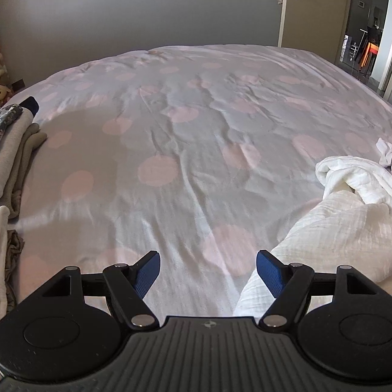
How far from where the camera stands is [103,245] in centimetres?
28.7

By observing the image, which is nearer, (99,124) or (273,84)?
(99,124)

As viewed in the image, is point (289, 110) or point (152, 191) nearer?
point (152, 191)

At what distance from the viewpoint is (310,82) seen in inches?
24.59

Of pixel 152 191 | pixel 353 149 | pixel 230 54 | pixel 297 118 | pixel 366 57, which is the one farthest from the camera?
pixel 366 57

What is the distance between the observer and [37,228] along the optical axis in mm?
308

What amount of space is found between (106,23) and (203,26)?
75.9cm

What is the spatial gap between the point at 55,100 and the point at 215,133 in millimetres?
600

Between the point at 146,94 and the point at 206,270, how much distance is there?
1.649 feet

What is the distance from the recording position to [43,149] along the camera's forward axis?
436 millimetres

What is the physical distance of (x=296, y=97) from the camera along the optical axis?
542 millimetres

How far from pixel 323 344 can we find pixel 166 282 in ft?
0.763

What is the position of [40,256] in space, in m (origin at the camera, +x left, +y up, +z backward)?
(0.241, -0.090, -0.277)

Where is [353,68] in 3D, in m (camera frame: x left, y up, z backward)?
(-2.493, 2.106, -2.548)

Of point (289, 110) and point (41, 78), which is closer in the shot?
point (289, 110)

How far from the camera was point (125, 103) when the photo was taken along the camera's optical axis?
54.2 centimetres

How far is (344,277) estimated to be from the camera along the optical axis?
0.076 meters

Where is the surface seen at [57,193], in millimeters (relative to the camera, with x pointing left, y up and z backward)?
(251, 7, -353)

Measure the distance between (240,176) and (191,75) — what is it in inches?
18.32

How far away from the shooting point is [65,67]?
4.681 ft

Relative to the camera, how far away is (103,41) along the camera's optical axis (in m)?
1.359

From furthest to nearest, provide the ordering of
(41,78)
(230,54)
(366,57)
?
1. (366,57)
2. (41,78)
3. (230,54)

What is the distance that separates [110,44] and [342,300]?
77.08 inches
